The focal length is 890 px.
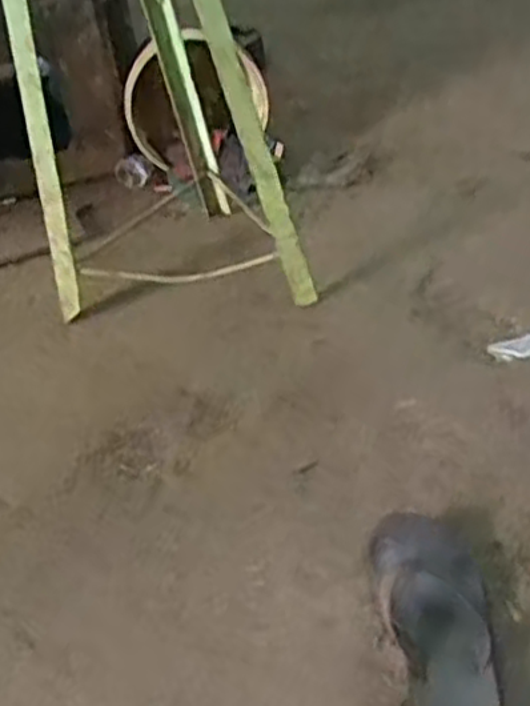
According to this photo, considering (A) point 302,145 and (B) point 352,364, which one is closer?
(B) point 352,364

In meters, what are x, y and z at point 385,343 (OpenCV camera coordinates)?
(0.175, -0.014, 1.284)

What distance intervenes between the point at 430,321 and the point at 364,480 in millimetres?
296

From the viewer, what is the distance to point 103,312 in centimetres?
154.5

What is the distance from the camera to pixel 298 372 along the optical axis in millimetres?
1302

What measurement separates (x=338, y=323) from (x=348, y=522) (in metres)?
0.400

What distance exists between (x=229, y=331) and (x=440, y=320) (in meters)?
0.372

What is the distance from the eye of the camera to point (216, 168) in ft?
5.869

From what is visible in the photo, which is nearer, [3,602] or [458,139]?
[3,602]

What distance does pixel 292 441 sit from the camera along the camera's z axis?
3.898 feet

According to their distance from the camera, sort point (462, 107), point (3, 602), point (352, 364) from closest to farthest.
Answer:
point (3, 602) → point (352, 364) → point (462, 107)

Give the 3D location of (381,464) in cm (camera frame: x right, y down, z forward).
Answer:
(15.0, 14.3, 114.1)

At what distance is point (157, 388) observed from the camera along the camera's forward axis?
1.350 metres

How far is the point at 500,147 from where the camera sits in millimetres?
1734

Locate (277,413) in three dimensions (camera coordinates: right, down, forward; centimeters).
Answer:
(1.8, 8.5, 124.4)

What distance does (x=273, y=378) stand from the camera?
1.314 m

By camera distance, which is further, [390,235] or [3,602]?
[390,235]

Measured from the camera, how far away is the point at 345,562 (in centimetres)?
100.7

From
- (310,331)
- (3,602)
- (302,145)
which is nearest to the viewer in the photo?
(3,602)

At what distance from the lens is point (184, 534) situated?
3.613ft

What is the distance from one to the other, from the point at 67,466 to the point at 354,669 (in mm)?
525

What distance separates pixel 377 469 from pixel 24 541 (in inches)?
17.88

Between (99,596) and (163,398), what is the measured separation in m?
0.357
